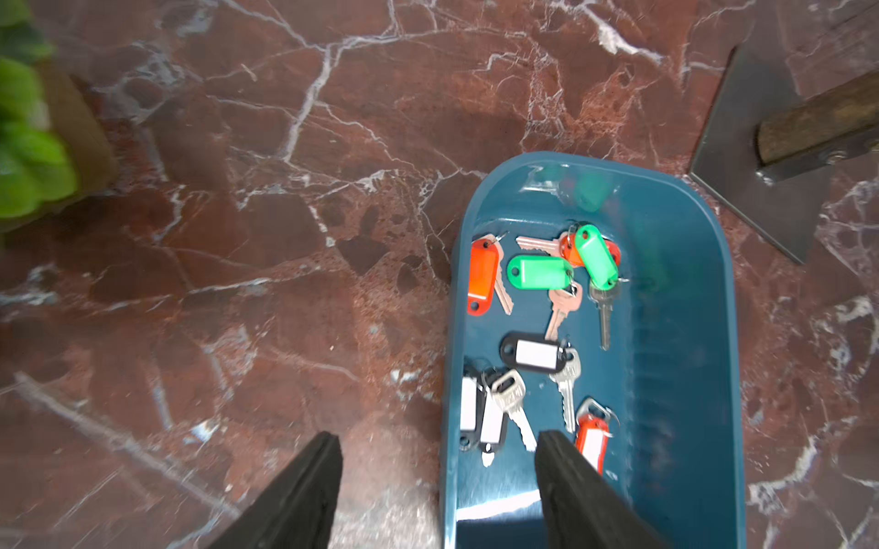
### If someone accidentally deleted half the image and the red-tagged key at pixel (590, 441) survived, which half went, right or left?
left

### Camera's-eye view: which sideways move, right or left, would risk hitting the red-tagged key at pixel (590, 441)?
right

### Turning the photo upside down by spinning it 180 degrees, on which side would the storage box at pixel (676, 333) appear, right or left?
left

